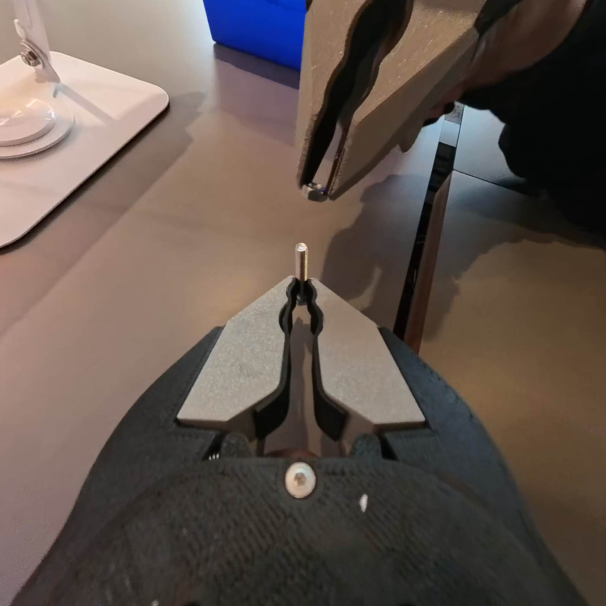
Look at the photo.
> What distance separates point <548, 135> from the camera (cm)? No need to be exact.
19 cm.
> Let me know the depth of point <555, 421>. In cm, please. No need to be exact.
17 cm.
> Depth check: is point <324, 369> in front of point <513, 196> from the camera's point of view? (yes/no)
Yes.
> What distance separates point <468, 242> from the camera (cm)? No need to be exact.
22 cm.
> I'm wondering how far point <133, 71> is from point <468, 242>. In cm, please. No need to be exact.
39 cm.
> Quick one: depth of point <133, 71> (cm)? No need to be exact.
28 cm.
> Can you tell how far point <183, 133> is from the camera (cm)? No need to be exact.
24 cm.
